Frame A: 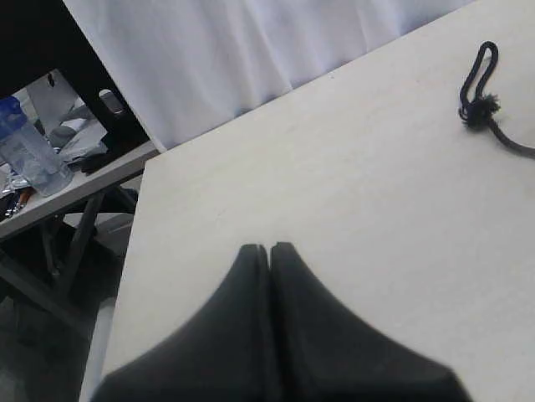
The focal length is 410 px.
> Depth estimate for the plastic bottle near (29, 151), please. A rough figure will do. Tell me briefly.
I'd estimate 0.75 m.
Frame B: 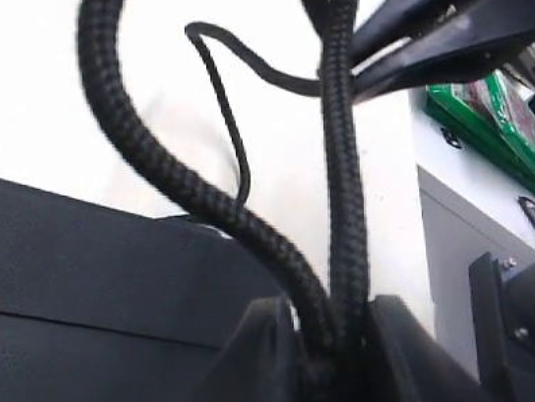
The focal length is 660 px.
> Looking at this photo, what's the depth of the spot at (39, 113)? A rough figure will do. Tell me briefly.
Somewhere near 0.38 m.
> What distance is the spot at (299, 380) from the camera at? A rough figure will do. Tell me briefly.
Roughly 0.11 m.
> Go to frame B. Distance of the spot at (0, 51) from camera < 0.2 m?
No.
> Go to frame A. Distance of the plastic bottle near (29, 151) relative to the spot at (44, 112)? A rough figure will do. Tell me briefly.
Looks like 0.20 m.
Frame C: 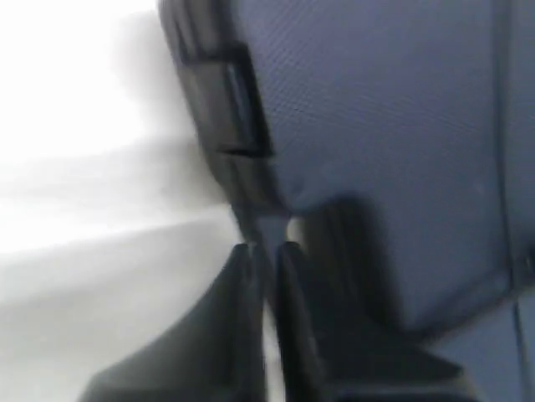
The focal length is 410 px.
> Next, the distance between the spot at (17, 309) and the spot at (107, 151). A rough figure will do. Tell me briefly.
Roughly 0.07 m.
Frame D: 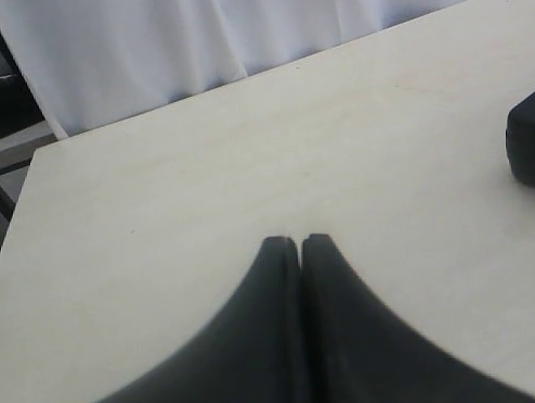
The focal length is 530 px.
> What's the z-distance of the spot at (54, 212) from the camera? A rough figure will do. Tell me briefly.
It's roughly 0.56 m from the lens.
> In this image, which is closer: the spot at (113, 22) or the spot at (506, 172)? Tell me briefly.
Closer: the spot at (506, 172)
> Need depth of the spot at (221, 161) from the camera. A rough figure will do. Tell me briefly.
Its depth is about 0.54 m.
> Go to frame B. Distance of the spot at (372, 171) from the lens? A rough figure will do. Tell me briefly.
About 0.57 m.
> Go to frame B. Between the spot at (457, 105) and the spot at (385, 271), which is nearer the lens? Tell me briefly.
Closer: the spot at (385, 271)
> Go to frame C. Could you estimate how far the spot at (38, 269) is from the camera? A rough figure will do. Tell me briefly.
Around 0.17 m.
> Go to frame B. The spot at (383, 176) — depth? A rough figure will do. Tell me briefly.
Depth: 0.58 m.
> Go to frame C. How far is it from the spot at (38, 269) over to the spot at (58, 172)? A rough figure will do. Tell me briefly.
Somewhere around 0.04 m.
